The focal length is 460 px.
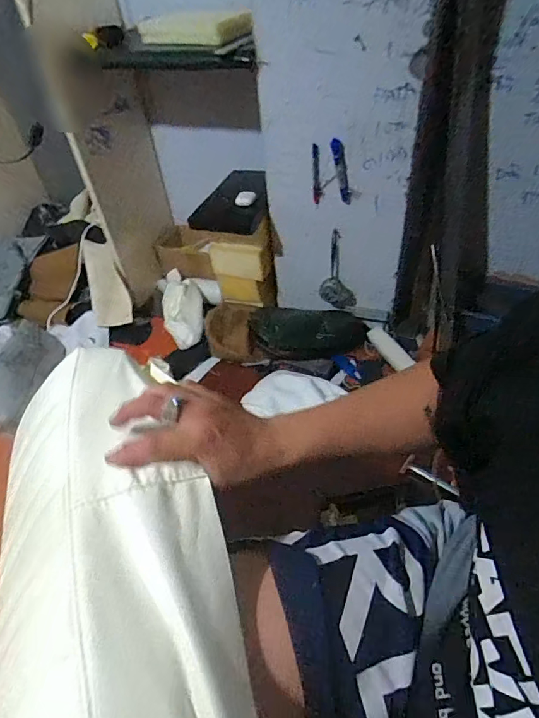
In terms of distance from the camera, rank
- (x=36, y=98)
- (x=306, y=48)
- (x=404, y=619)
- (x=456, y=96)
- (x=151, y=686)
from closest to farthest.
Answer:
(x=151, y=686)
(x=404, y=619)
(x=306, y=48)
(x=456, y=96)
(x=36, y=98)

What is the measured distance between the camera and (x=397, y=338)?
3.958 ft

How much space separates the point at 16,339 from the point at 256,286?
627mm

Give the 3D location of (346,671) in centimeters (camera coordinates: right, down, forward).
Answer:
(6.4, 26.0, 38.1)

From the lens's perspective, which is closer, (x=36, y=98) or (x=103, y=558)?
(x=103, y=558)

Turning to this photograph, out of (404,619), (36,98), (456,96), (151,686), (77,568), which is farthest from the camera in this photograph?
(36,98)

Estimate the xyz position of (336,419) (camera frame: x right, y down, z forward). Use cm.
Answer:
(6.8, 6.2, 47.1)

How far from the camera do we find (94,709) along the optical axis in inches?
11.48

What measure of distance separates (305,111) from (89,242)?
701mm

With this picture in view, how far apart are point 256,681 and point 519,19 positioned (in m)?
1.389

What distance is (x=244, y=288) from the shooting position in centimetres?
122.8

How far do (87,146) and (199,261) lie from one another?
42.1 centimetres

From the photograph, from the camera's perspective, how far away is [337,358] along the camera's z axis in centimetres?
116.9

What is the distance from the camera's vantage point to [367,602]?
15.92 inches

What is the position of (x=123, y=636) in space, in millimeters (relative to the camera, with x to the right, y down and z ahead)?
(-104, 197, 324)

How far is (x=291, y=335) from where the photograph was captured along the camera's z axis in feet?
3.839

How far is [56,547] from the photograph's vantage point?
371 millimetres

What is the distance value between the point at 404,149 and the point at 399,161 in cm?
2.5

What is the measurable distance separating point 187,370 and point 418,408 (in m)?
0.799

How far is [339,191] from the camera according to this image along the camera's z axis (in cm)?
103.2

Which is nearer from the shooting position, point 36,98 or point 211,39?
point 211,39

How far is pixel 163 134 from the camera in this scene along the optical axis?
118.6 centimetres

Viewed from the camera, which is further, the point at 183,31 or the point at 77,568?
the point at 183,31
